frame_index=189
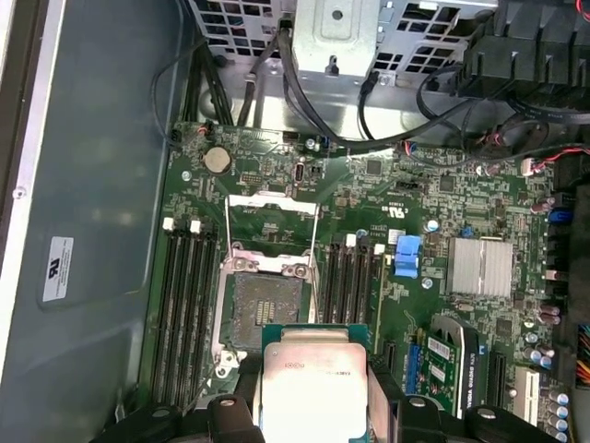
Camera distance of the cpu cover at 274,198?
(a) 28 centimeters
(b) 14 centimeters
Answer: a
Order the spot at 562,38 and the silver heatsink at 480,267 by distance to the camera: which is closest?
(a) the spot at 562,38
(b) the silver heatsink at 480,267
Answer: a
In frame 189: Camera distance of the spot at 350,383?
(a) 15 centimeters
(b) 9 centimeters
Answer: a
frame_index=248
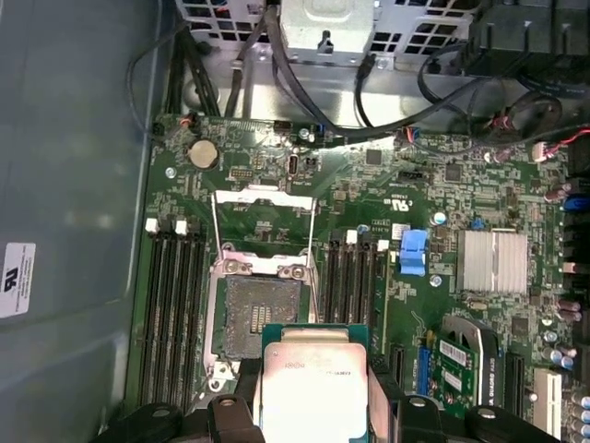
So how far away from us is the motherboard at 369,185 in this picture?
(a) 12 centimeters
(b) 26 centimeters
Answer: b
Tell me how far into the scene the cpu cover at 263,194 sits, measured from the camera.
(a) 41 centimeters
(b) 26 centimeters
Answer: b
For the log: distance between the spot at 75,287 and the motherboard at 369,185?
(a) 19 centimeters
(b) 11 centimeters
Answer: a
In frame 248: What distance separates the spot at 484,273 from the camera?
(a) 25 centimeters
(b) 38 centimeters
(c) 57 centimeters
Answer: a
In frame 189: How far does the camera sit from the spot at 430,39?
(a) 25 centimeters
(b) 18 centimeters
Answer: a
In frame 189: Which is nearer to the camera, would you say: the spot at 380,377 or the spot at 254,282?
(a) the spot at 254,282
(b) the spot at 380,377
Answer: b
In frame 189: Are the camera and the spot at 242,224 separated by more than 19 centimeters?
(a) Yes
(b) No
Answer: a
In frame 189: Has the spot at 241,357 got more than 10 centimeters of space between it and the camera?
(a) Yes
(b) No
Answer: a
